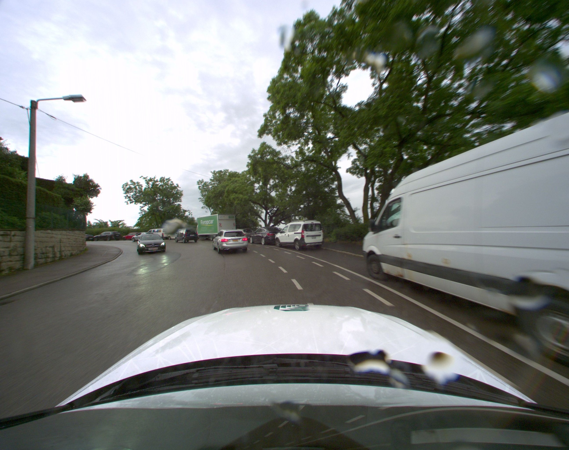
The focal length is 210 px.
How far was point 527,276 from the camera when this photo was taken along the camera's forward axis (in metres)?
2.43

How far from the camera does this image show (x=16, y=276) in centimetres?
873

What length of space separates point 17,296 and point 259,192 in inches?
916

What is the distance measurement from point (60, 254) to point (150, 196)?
34873mm

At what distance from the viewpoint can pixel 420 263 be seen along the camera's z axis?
4081 millimetres

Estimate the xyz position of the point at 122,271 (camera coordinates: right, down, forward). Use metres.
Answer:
(-7.31, 2.07, 9.40)

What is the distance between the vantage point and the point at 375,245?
5.69m

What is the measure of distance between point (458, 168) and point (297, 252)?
940cm

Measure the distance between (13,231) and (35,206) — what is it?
1394 millimetres

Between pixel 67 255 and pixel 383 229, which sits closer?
pixel 383 229

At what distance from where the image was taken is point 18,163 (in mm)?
12140

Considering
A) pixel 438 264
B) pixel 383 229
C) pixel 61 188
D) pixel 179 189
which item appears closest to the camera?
pixel 438 264

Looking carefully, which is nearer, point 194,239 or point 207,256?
point 207,256

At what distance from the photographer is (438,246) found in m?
3.63

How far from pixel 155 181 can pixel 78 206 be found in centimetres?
2963

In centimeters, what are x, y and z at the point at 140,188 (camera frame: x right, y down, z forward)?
(-3062, -714, 4414)

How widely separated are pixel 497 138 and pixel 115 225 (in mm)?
65385

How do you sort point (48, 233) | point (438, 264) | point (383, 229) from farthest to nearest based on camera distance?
point (48, 233) > point (383, 229) > point (438, 264)

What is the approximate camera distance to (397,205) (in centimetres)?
479

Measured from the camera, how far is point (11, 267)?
356 inches

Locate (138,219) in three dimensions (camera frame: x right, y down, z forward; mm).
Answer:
(-39677, -1217, 56272)

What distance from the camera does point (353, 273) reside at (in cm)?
685

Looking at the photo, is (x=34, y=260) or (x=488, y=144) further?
(x=34, y=260)
